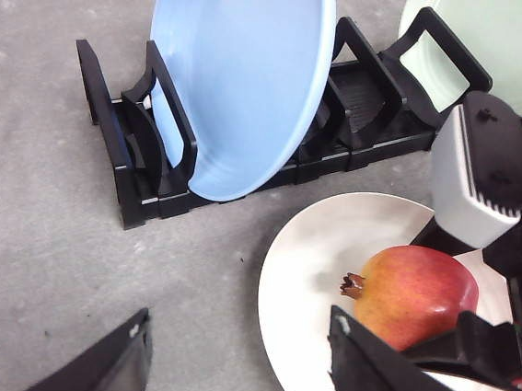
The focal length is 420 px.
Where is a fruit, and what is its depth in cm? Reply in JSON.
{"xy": [411, 290], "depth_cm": 23.4}
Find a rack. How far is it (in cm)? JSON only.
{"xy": [381, 91], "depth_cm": 35.3}
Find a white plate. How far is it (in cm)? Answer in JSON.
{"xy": [488, 25], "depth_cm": 40.2}
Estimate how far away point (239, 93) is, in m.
0.309
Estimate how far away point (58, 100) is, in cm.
37.7
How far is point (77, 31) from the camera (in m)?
0.422
